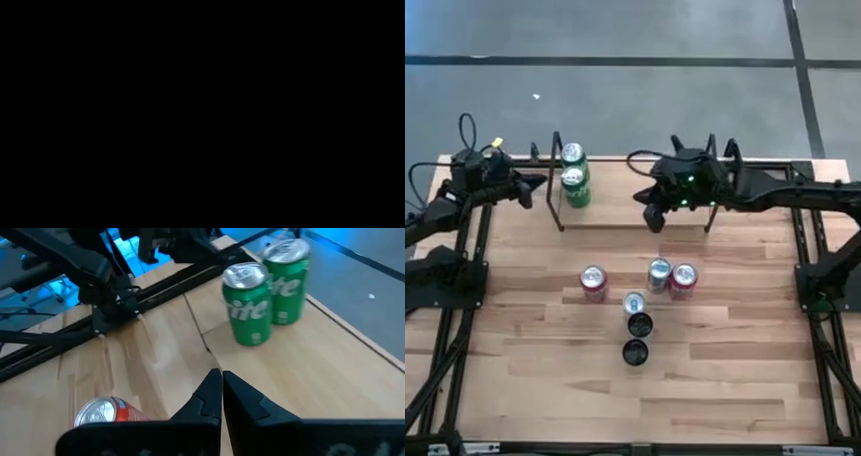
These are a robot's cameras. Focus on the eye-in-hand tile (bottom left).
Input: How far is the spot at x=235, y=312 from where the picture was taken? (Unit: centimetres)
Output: 28.0
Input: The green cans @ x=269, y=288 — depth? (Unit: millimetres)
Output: 260
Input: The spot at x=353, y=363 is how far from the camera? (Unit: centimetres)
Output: 28.5
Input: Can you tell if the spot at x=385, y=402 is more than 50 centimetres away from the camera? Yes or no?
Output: no
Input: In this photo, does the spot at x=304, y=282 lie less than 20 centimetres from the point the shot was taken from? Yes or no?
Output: no
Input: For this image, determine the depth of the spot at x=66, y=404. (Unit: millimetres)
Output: 422
